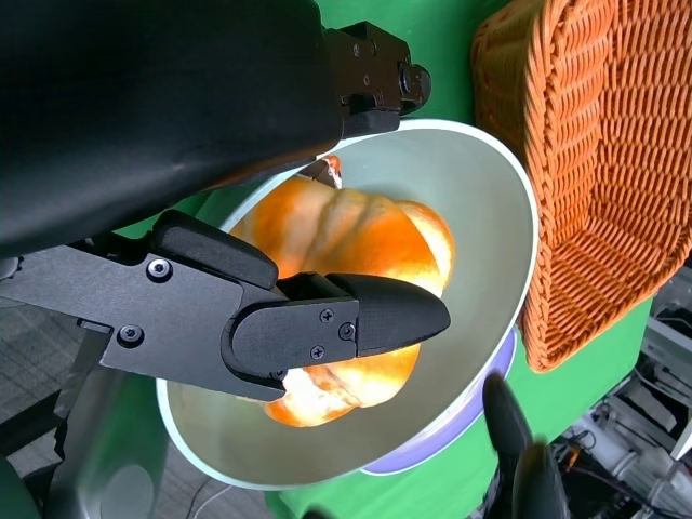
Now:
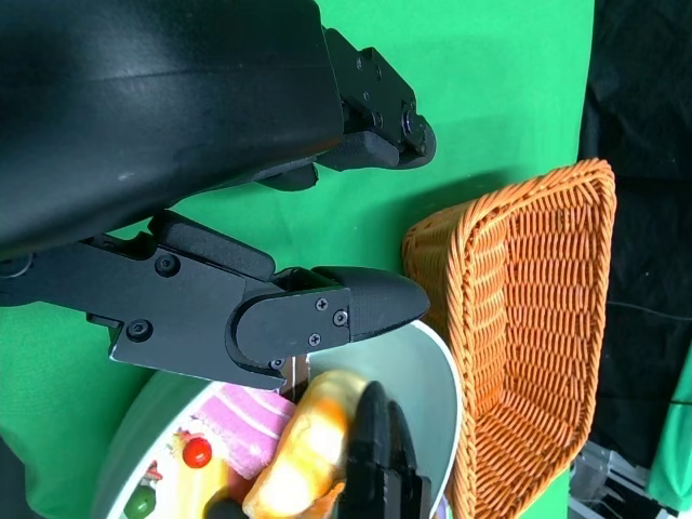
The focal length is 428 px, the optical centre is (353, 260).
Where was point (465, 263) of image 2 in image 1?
[551, 59]
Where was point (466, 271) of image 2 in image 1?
[552, 71]
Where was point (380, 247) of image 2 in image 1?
[442, 54]
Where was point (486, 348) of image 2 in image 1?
[571, 171]
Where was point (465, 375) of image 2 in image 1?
[543, 202]
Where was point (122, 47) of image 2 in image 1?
moved
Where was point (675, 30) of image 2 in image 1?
out of view
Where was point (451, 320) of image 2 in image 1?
[528, 137]
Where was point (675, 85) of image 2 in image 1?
out of view
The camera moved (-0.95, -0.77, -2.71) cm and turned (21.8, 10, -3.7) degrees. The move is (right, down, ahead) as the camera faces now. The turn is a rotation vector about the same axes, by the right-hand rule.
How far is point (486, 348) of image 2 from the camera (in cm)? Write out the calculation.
Same point in image 1: (571, 171)
Lens distortion: small
Without the rotation = (571, 171) rotated by (-21.8, -10, 3.7) degrees = (483, 348)
Parallax in x = 483 - 486 = -3 px, too small to triangulate
Estimated depth ~ 41.3 cm
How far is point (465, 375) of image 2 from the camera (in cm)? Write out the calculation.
Same point in image 1: (543, 202)
Lens distortion: small
Without the rotation = (543, 202) rotated by (-21.8, -10, 3.7) degrees = (460, 376)
Parallax in x = 460 - 465 = -5 px, too small to triangulate
Estimated depth ~ 27.3 cm
